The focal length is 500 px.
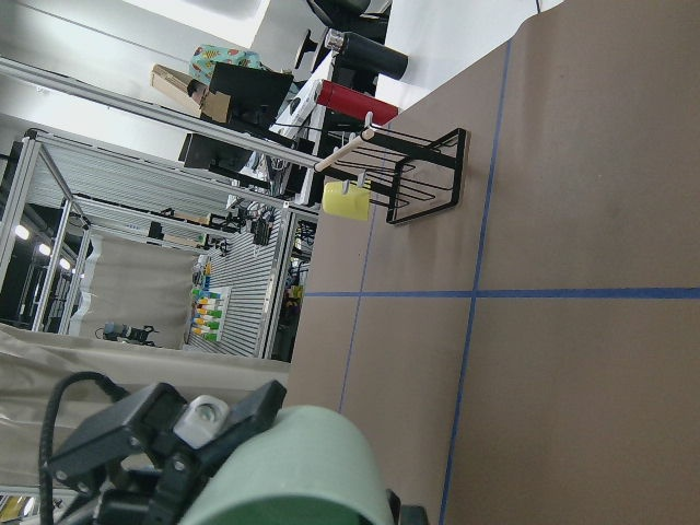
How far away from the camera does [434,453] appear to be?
73.0 centimetres

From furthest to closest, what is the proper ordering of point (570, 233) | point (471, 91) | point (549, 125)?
point (471, 91)
point (549, 125)
point (570, 233)

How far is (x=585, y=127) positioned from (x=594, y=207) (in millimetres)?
105

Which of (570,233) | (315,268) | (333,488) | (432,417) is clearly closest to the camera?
(333,488)

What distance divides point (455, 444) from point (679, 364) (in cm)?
33.5

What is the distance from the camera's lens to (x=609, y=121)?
56.2cm

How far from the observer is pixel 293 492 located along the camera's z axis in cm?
23.2

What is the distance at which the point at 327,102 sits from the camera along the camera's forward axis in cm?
131.9

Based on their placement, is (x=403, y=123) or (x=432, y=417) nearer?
(x=432, y=417)

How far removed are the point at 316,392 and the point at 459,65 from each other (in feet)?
2.695

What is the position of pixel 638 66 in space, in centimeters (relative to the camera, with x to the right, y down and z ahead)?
(31.0, -21.0, 54.1)

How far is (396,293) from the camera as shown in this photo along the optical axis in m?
0.943

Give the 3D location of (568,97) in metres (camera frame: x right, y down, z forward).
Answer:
(0.272, -0.204, 0.630)

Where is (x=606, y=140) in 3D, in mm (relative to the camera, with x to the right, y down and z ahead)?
(285, -134, 561)

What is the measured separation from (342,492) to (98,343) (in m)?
1.870

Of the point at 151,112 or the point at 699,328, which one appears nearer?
the point at 699,328

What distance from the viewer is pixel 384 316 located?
3.168 feet

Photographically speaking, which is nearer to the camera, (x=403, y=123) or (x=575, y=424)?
(x=575, y=424)

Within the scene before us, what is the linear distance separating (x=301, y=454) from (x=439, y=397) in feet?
1.714

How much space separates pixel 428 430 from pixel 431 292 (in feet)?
0.709

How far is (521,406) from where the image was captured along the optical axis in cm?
59.5

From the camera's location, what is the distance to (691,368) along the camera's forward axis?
42.5 centimetres

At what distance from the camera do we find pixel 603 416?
0.492m
